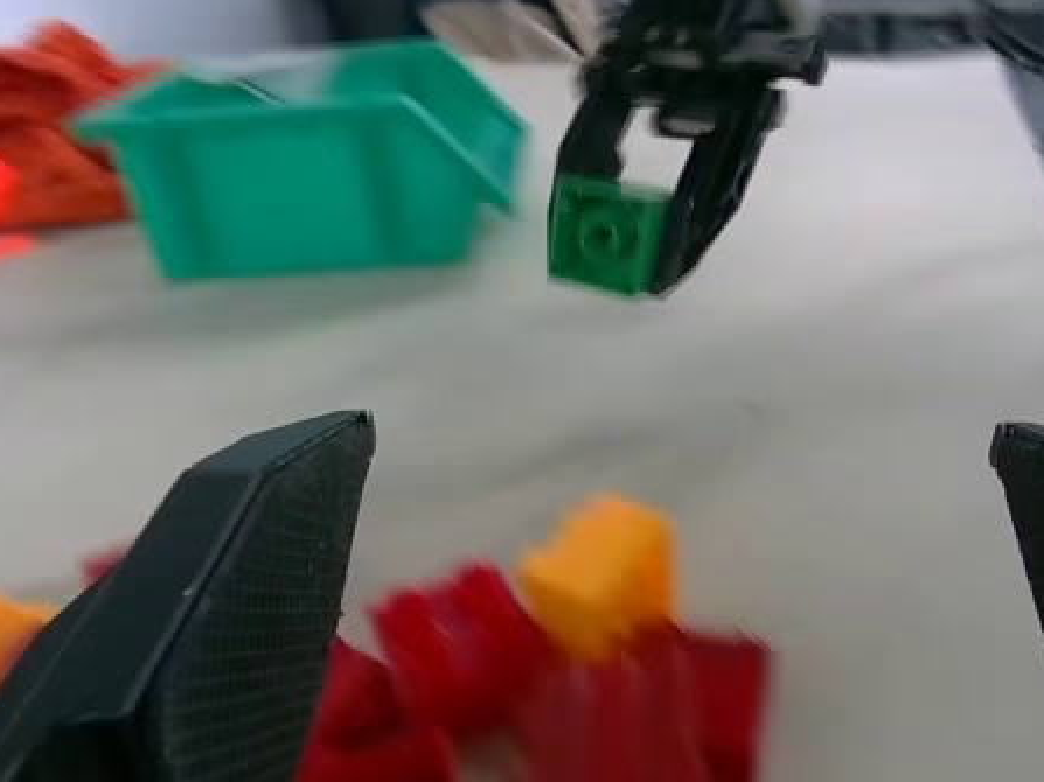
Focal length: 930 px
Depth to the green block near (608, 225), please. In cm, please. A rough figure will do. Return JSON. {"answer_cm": 28}
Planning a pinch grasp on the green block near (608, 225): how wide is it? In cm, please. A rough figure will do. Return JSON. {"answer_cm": 3}
